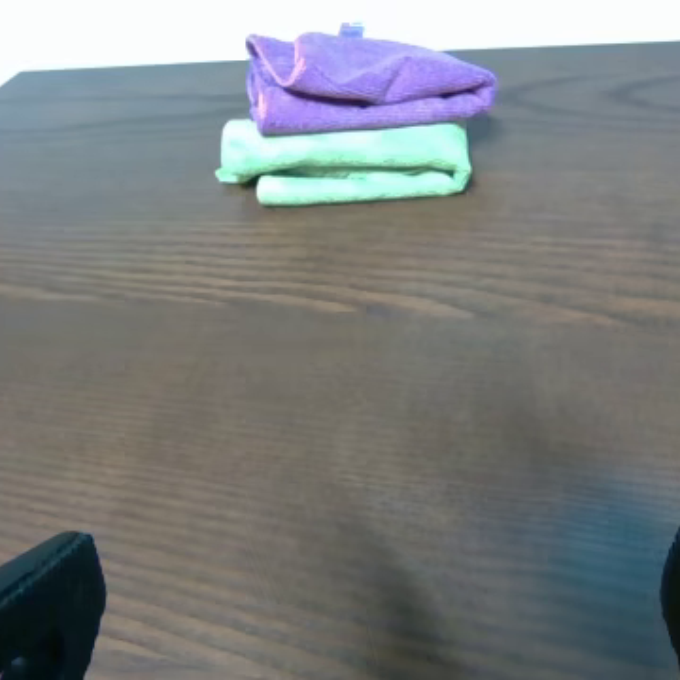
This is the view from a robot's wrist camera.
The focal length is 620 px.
the purple cloth how wide
Answer: 5.4 centimetres
Guess the length of the purple cloth.
Answer: 15.6 centimetres
What is the distance between the camera and the purple cloth?
Answer: 36.6 centimetres
